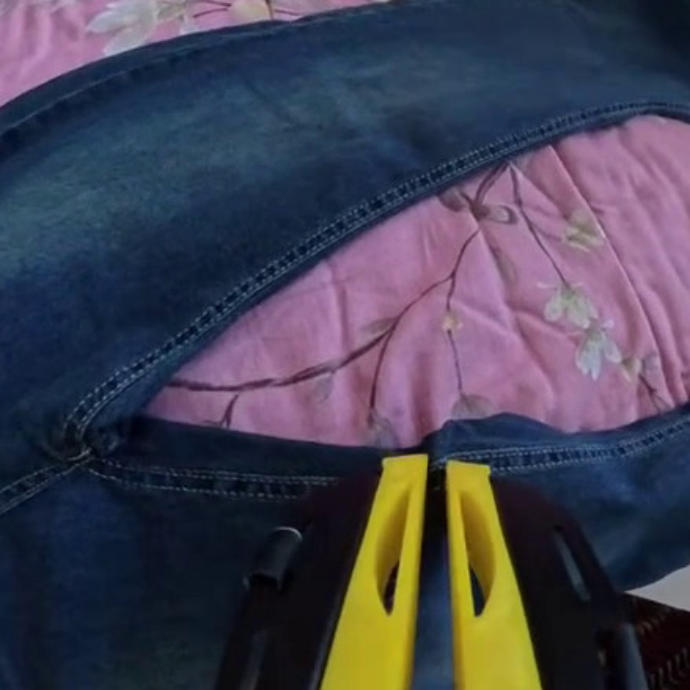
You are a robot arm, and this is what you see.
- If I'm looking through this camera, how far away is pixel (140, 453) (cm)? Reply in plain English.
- The camera sees pixel (140, 453) at a depth of 19.1 cm.
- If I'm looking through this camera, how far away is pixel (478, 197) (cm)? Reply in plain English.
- The camera sees pixel (478, 197) at a depth of 26.1 cm.
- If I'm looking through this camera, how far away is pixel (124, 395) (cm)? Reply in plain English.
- The camera sees pixel (124, 395) at a depth of 19.2 cm.
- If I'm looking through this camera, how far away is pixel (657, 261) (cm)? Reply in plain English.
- The camera sees pixel (657, 261) at a depth of 26.4 cm.
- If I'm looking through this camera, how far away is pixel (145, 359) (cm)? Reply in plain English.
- The camera sees pixel (145, 359) at a depth of 19.7 cm.
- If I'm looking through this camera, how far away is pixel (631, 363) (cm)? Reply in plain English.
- The camera sees pixel (631, 363) at a depth of 23.6 cm.
